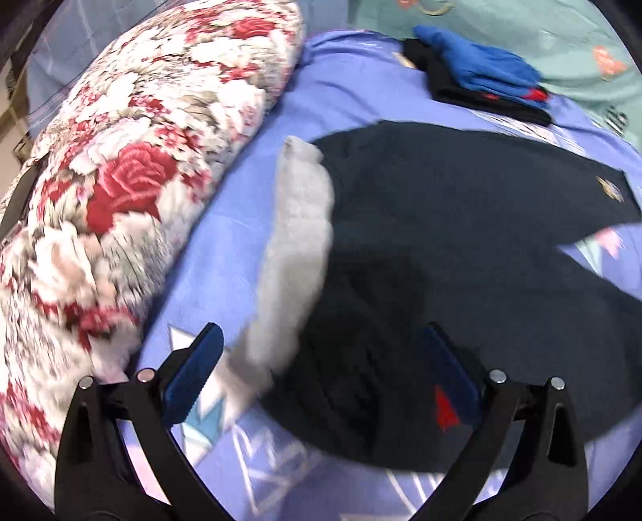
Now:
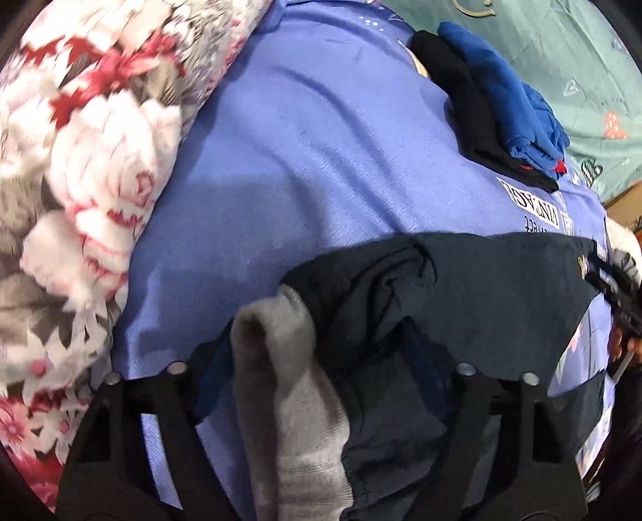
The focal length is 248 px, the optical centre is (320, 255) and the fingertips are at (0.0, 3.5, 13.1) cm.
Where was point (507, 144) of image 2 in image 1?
[456, 80]
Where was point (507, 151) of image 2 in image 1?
[460, 86]
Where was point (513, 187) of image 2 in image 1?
[489, 116]
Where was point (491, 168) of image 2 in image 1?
[463, 106]
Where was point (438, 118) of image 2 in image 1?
[413, 86]
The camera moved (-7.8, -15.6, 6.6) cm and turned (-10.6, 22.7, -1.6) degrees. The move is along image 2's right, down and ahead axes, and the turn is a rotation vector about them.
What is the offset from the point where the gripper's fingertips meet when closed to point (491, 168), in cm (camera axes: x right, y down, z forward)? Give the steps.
In image 1: (463, 106)
Lens distortion: significant, but it mostly cancels in the depth
With the camera's turn undone = (463, 106) rotated by (10.6, -22.7, 1.6) degrees = (366, 66)
Shift in x = 366 - 491 = -125 px
Pixels from centre = 366 - 320 = 46 px
Depth = (focal length * move right - pixels from centre * move ahead) / shift = (248 * (-7.8) - 46 * 6.6) / (-125) = (-1934.4 - 303.6) / (-125) = -2238 / (-125) = 17.9 cm
Right of the camera ~ 16.0 cm
Down from the camera ~ -8.0 cm
Offset = (right, down, depth) - fingertips = (16.0, -8.0, 17.9) - (0.0, 3.5, 13.1) = (16.0, -11.5, 4.8) cm
Between the fingers? no
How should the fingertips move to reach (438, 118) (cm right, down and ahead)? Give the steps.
In image 1: (413, 86)
Lens distortion: too large to triangulate
Estimated depth ~ 18.6 cm
Right of the camera ~ 11.1 cm
Down from the camera ~ -12.8 cm
Offset = (right, down, depth) - fingertips = (11.1, -12.8, 18.6) - (0.0, 3.5, 13.1) = (11.1, -16.3, 5.5) cm
Between the fingers? no
